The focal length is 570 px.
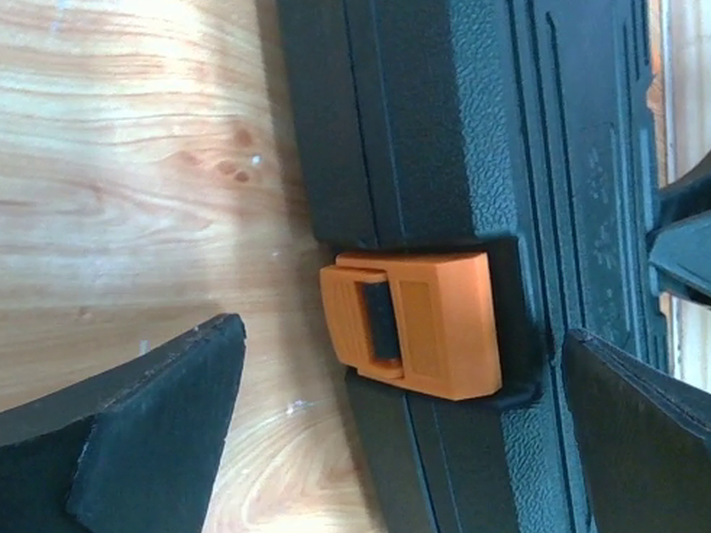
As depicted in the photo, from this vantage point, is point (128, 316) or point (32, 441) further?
point (128, 316)

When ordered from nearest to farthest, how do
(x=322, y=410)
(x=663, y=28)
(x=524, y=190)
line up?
(x=524, y=190) < (x=322, y=410) < (x=663, y=28)

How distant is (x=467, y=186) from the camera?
0.129m

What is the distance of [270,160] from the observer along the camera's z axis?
17.2 cm

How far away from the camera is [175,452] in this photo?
0.110m

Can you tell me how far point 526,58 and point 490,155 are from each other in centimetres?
3.2

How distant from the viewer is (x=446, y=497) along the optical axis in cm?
16.3

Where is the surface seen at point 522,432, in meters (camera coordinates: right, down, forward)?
(0.043, 0.042, 0.141)

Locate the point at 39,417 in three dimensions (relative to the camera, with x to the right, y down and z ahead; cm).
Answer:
(-4.5, 2.2, 8.4)

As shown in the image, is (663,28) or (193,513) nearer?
(193,513)

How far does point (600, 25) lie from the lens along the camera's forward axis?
174 mm

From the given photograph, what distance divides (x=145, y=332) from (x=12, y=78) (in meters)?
0.064

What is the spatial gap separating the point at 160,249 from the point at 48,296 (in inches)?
1.10

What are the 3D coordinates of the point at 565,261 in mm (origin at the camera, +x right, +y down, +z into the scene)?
(61, -2, 159)

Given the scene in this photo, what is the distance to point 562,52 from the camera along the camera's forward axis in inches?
6.16

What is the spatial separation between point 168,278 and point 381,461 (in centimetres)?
8.6

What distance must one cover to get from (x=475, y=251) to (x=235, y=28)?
9.3cm

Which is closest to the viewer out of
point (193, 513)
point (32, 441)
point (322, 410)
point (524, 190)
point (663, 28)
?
point (32, 441)

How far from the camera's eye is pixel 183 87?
0.499 feet

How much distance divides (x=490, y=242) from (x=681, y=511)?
0.072 metres

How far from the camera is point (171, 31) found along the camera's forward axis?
14.9 cm

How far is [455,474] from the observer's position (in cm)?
15.8

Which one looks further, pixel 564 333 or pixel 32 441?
pixel 564 333
